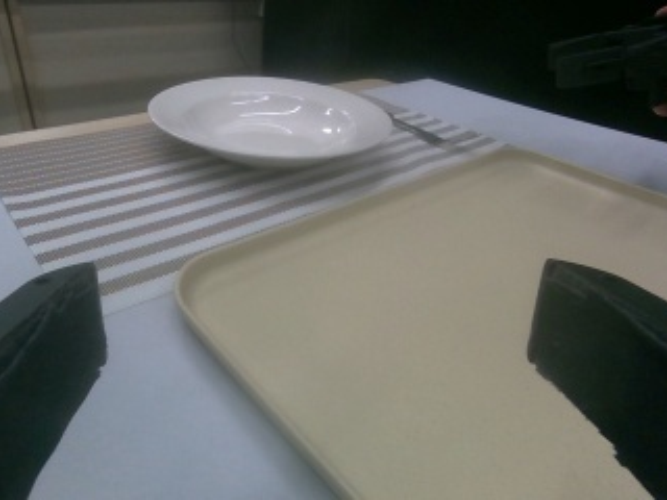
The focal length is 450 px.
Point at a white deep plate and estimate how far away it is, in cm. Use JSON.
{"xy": [272, 121], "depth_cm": 45.6}
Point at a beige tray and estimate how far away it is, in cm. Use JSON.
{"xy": [361, 309], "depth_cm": 23.8}
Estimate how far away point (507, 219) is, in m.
0.330
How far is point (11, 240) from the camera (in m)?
0.273
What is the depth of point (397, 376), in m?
0.203
